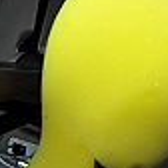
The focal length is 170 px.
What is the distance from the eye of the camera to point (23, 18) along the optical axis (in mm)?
452

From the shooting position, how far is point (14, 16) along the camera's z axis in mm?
461

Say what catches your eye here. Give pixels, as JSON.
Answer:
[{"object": "sponge", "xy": [140, 81]}]

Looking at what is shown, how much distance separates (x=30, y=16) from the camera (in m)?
0.444

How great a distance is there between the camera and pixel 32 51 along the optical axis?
45.4cm

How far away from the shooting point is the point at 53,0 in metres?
0.468

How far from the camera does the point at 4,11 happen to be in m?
0.472

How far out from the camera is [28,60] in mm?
378

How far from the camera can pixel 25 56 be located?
1.261 ft
